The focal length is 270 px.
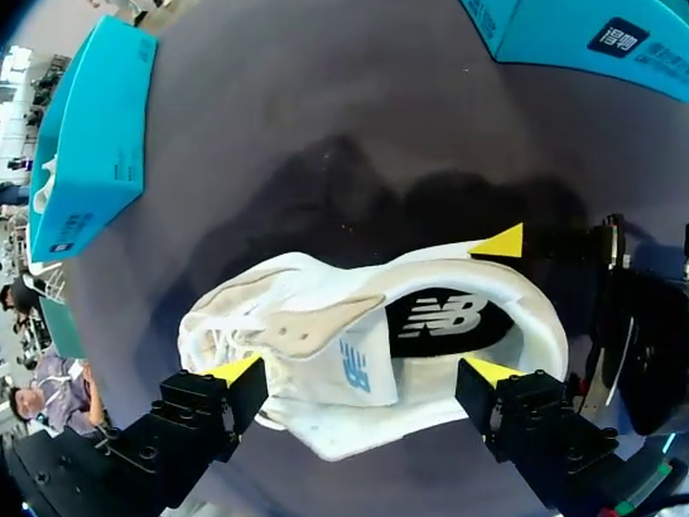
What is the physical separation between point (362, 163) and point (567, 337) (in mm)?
230

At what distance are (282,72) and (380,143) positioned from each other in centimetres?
12.5

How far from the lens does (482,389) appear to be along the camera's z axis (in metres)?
0.075

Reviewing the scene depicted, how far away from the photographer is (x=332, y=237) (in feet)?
0.682

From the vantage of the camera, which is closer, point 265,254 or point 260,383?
point 260,383

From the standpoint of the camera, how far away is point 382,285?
118 millimetres

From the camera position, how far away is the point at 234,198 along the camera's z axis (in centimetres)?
22.8

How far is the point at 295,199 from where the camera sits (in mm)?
212

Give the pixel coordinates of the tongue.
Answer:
(352, 366)

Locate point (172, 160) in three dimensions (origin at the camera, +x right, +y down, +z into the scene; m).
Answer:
(-0.201, -0.112, 0.247)

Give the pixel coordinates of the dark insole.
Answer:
(446, 319)

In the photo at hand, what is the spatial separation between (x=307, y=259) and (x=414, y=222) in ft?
0.285

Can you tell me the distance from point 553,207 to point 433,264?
0.135 m

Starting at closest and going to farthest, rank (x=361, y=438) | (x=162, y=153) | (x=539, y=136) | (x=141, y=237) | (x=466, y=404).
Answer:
1. (x=466, y=404)
2. (x=361, y=438)
3. (x=539, y=136)
4. (x=162, y=153)
5. (x=141, y=237)

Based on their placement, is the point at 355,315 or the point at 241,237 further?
the point at 241,237

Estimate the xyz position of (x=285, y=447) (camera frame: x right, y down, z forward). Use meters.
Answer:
(-0.074, 0.223, 0.254)

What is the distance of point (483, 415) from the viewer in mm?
72

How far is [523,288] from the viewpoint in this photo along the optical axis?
97 millimetres

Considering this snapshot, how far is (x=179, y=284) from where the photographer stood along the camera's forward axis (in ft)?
0.857
